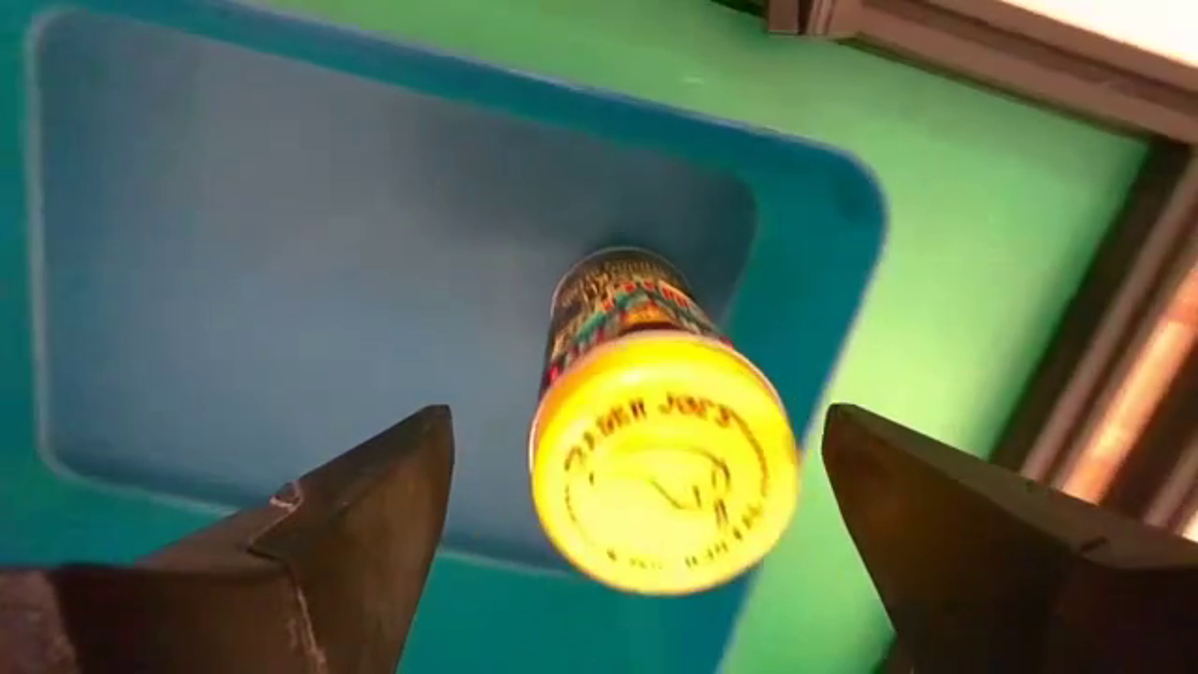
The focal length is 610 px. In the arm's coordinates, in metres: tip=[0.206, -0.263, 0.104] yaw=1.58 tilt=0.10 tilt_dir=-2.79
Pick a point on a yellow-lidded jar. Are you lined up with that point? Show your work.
Yellow-lidded jar: at (663, 450)
Where the gripper would land: (654, 437)
Error right in the image ≈ 0.002 m
Error up in the image ≈ -0.002 m
Image right, in the arm's axes = (cos(yaw), sin(yaw)) = (cos(1.58), sin(1.58)) = (-0.009, 1.000)
Image up, in the arm's axes = (-sin(yaw), cos(yaw)) = (-1.000, -0.009)
Move = error right · image right + error up · image up = 0.002 · (-0.009, 1.000) + (-0.002) · (-1.000, -0.009) = (0.002, 0.002) m
New position = tip + move = (0.206, -0.263) + (0.002, 0.002) = (0.208, -0.261) m
Length of the move = √(0.002² + 0.002²) = 0.003 m
Lined up (within 0.02 m)? 0.003 < 0.02, so yes
